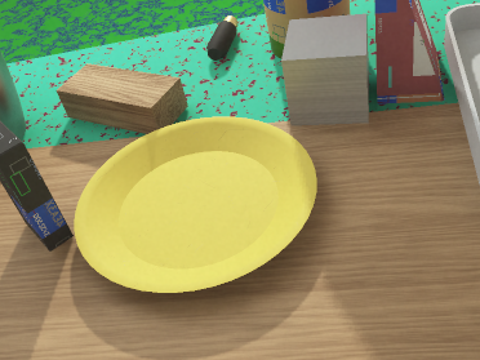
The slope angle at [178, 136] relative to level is 29 deg.
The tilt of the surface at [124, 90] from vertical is 90 deg.
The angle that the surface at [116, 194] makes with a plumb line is 61 deg.
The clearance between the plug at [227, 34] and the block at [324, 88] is 7.1 cm.
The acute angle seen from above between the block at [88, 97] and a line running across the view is 28 deg.
